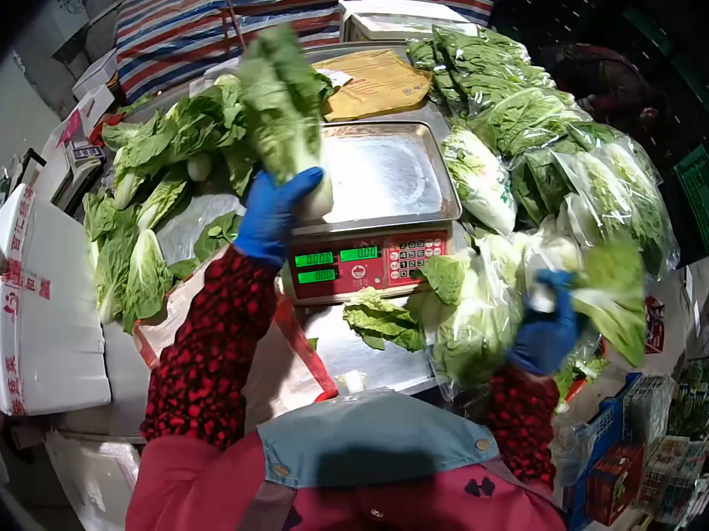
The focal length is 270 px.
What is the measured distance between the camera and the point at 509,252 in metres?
0.45

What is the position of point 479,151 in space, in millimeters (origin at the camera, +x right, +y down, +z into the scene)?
(267, -251, 510)

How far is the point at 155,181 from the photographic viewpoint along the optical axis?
1.591 feet

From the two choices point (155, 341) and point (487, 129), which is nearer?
point (155, 341)

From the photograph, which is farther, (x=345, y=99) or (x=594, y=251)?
(x=345, y=99)

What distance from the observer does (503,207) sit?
499 millimetres

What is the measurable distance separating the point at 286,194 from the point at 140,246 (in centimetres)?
45.7

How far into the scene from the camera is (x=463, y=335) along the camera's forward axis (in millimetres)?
437

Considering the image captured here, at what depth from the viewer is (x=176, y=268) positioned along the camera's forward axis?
0.51 meters

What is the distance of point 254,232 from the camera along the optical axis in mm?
262

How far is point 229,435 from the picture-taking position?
0.22 meters

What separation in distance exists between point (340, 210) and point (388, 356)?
28.1 centimetres

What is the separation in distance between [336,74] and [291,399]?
2.819 ft

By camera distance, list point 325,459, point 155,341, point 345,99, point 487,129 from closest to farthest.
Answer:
point 325,459 → point 155,341 → point 487,129 → point 345,99

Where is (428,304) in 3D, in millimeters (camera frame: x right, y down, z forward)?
(140, 73, 497)

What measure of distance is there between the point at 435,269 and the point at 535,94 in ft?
1.70

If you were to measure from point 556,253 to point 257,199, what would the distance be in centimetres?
44.1

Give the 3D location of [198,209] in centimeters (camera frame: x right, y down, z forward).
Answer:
(-36.4, -13.7, 55.6)

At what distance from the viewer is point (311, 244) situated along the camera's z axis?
17.90 inches

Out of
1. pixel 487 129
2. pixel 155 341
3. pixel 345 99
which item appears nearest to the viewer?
pixel 155 341

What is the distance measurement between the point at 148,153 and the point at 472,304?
721mm

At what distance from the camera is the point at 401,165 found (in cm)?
48.5
